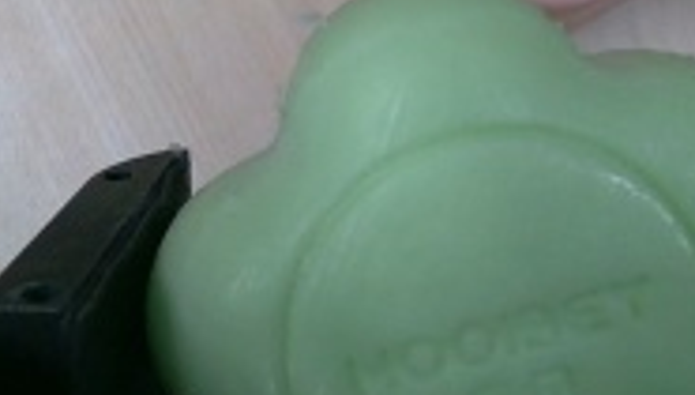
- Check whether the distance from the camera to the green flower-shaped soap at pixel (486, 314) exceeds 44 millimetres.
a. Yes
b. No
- a
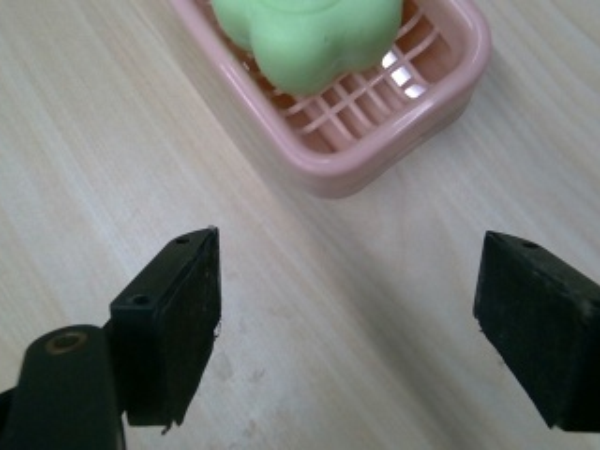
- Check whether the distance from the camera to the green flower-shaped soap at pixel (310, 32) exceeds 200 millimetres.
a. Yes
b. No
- b
